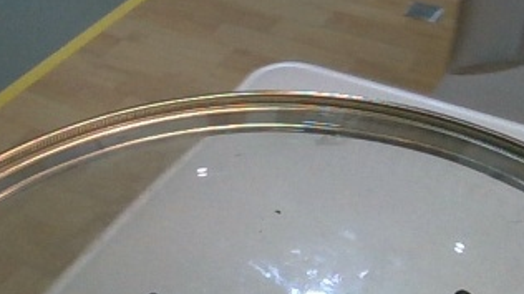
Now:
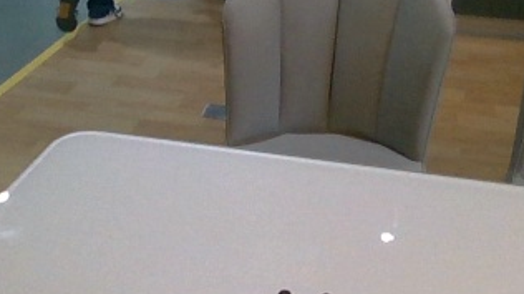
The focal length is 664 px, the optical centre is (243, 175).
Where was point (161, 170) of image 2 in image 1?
hidden
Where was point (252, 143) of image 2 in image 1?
[479, 75]
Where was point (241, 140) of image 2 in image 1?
[466, 67]
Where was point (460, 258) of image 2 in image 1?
out of view
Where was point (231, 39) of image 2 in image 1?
out of view
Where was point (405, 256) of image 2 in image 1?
out of view
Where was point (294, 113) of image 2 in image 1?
out of view
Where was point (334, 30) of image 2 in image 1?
out of view
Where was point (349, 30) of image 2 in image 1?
out of view
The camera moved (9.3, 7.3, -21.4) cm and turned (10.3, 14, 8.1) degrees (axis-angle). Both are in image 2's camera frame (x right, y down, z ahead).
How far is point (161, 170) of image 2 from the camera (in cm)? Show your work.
In image 1: hidden, so can't triangulate
Depth ≈ 82.8 cm
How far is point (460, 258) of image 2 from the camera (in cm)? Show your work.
In image 1: out of view, so can't triangulate
Depth ≈ 68.5 cm
